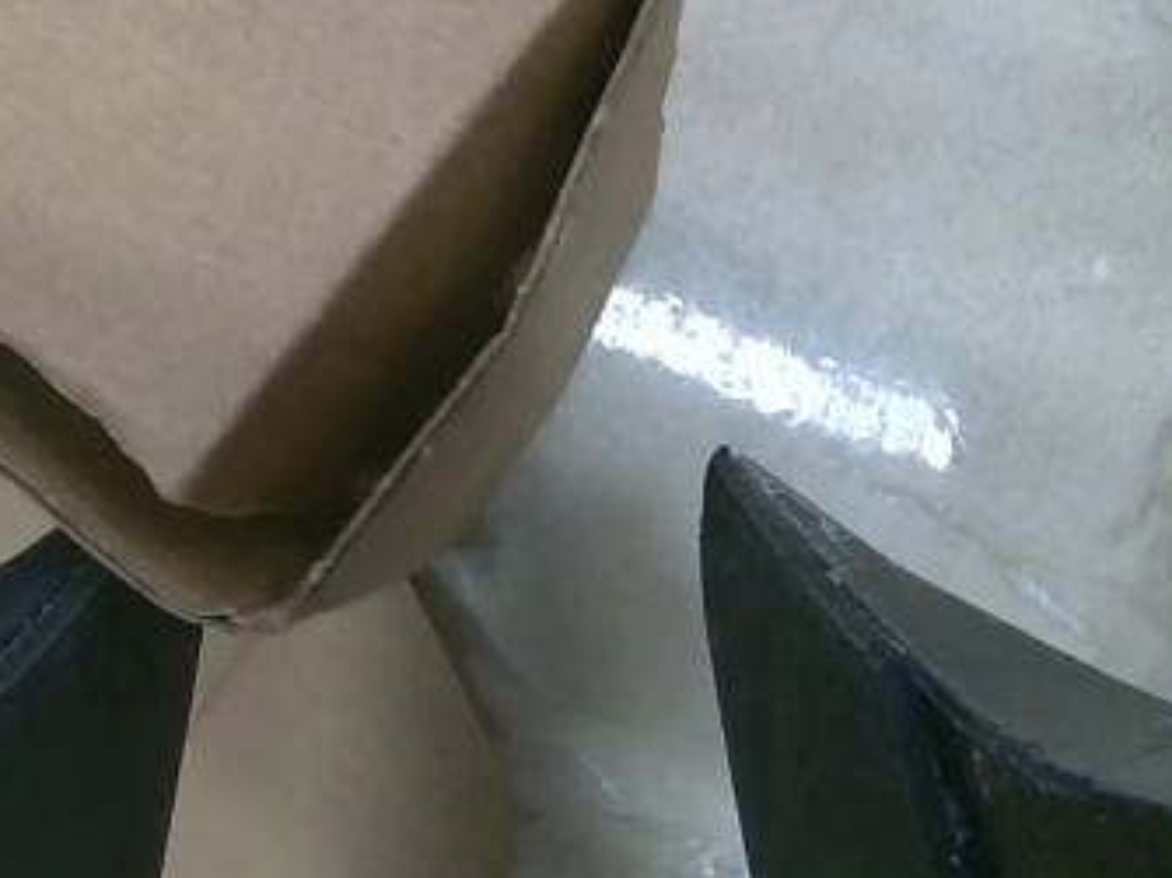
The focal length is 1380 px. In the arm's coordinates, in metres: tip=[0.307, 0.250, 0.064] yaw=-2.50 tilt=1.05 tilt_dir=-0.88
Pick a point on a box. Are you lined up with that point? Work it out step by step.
Box: at (211, 40)
Spot straight below the gripper: (479, 503)
Gap right in the picture ≈ -0.013 m
Gap up in the picture ≈ 0.031 m
Picture right, in the arm's axes = (cos(yaw), sin(yaw)) = (cos(-2.50), sin(-2.50)) = (-0.801, -0.598)
Picture up, in the arm's axes = (-sin(yaw), cos(yaw)) = (0.598, -0.801)
Move = gap right * picture right + gap up * picture up = -0.013 * (-0.801, -0.598) + 0.031 * (0.598, -0.801) = (0.029, -0.017) m
Target = tip + move = (0.307, 0.250) + (0.029, -0.017) = (0.336, 0.233) m
Length of the move = sqrt(0.029^2 + (-0.017)^2) = 0.034 m
Lined up (within 0.02 m)? 0.034 >= 0.02, so no
